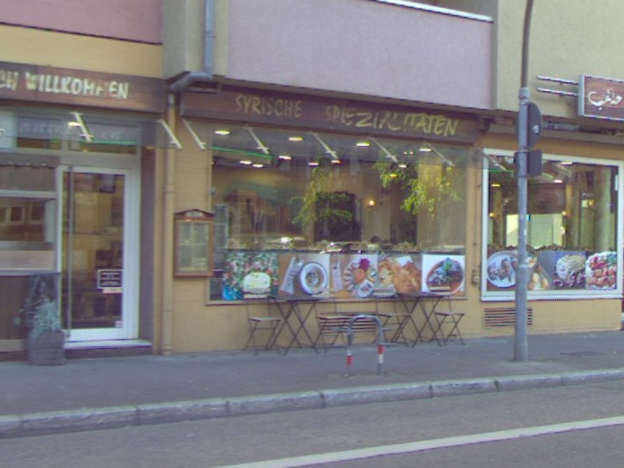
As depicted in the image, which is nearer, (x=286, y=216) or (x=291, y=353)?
(x=291, y=353)

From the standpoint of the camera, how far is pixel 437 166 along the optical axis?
14.0m

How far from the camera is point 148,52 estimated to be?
36.1 ft

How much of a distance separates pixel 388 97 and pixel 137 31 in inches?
145

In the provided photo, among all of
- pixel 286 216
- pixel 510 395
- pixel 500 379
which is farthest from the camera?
pixel 286 216

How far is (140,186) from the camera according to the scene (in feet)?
37.3

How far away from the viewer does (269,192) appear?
57.9 feet

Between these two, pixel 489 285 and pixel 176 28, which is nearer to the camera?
pixel 176 28

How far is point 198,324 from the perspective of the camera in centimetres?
1139

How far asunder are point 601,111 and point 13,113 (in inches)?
337

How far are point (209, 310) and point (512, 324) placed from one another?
3933 millimetres

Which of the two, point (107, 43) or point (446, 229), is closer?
point (107, 43)

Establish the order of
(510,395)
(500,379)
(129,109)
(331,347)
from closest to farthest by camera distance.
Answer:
(510,395) → (500,379) → (129,109) → (331,347)

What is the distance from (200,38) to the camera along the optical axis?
34.2 ft

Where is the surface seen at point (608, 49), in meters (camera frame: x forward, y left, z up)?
(13.97, -4.73, 2.82)

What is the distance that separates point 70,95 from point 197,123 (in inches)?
65.2

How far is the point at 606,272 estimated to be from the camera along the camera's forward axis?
15092mm

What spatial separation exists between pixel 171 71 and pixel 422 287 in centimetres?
468

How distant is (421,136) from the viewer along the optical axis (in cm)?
1288

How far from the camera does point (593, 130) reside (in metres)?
14.4

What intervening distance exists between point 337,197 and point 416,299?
3683 millimetres

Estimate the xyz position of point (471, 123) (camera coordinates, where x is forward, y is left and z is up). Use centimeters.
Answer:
(1335, -243, 160)

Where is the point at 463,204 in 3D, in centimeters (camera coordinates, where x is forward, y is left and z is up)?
(1351, -234, 44)
